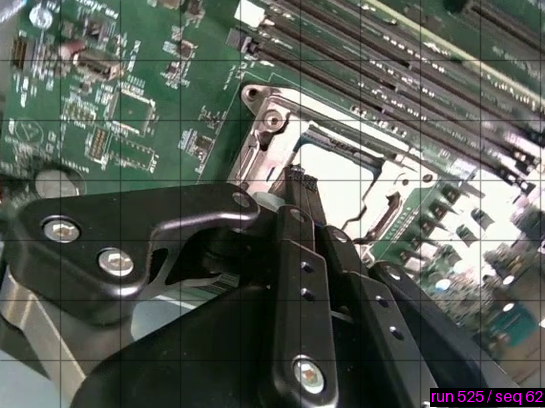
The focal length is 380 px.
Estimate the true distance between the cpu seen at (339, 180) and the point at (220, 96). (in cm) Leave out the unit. 6.5
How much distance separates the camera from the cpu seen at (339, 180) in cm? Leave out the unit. 17.6
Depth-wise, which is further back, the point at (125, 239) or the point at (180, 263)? point at (180, 263)
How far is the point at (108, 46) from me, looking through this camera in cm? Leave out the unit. 15.3
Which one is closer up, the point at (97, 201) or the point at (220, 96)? point at (97, 201)
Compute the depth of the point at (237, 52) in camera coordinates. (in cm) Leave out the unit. 15.6
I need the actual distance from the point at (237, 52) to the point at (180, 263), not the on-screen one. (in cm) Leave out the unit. 9.4
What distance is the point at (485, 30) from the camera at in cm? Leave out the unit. 15.2
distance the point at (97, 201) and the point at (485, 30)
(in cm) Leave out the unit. 15.7
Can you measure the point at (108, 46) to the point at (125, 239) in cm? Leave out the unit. 11.0
